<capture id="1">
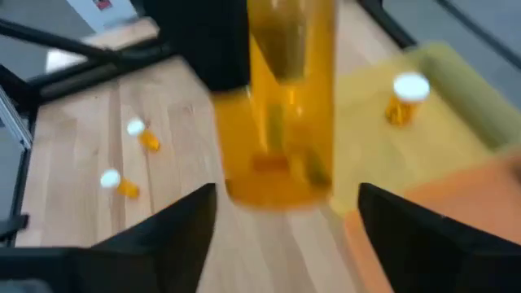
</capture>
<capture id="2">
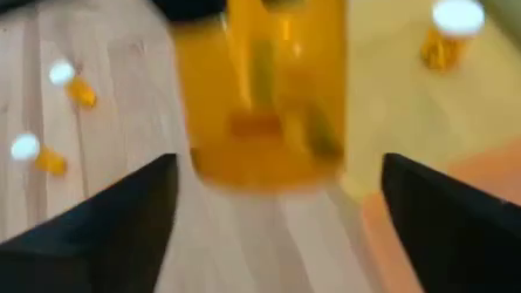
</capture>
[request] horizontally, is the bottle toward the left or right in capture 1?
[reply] left
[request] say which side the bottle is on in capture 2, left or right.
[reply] left
